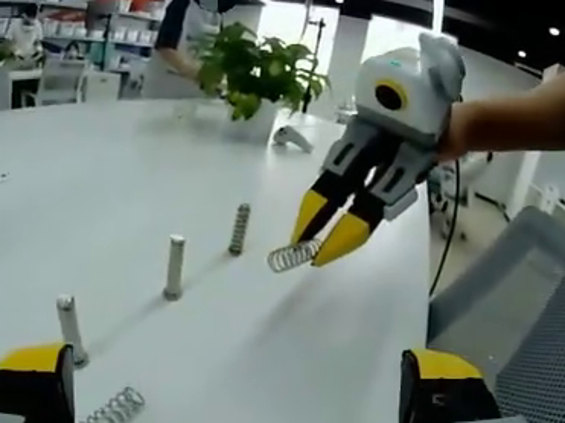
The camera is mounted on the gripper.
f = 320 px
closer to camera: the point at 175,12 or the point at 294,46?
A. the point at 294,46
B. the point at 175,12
A
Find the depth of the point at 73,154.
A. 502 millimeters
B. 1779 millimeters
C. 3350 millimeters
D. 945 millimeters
A
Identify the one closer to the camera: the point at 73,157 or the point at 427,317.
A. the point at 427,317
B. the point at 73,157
A
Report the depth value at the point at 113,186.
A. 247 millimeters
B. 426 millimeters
B
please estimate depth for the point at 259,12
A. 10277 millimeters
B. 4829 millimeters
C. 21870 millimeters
B
